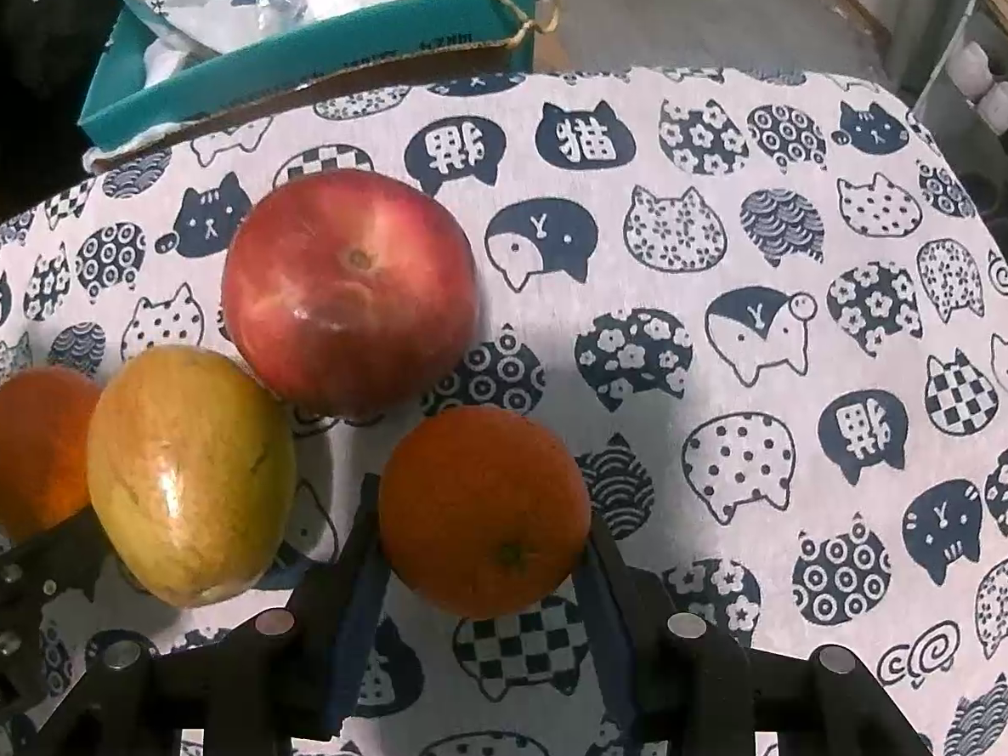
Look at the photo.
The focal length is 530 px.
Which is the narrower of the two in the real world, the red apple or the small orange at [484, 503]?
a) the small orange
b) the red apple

a

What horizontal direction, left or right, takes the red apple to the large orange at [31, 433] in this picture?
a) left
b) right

a

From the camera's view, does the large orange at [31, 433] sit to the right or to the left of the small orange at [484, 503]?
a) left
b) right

a

